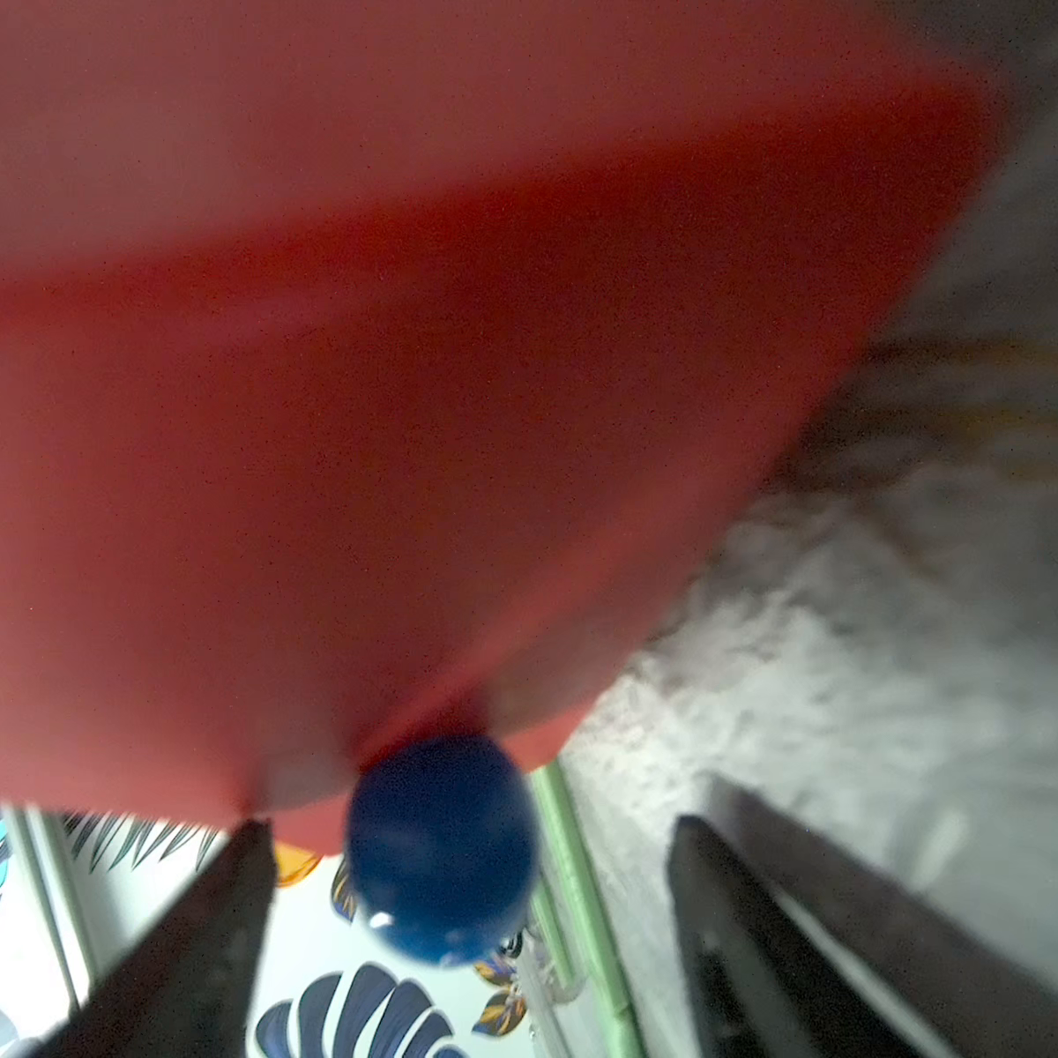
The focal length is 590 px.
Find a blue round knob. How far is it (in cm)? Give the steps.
Position in the image: (462, 897)
Edges: (347, 856), (536, 847)
Size in pixels = √((536 − 347)² + (856 − 847)²) = 189 px
Physical size ≈ 2.6 cm
Depth = focal length × physical size / size in pixels = 590 × 2.6 / 189 = 8.1 cm
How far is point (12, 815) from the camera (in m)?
0.513
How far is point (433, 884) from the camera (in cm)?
7.6
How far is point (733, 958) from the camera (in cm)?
7.9
